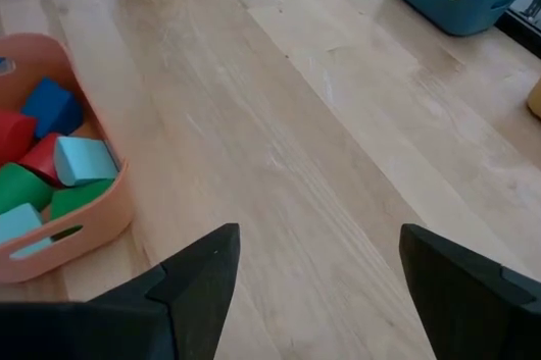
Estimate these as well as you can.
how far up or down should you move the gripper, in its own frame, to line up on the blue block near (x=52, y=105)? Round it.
2 centimetres up.
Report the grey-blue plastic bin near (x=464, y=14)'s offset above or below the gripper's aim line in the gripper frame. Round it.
10 centimetres up.
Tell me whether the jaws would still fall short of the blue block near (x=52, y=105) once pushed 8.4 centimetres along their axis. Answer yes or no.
Yes.
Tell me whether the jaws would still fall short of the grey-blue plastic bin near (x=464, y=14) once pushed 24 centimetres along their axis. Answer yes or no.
Yes.
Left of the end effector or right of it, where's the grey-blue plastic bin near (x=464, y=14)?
Right.
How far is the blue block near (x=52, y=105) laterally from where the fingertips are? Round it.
18 centimetres left.
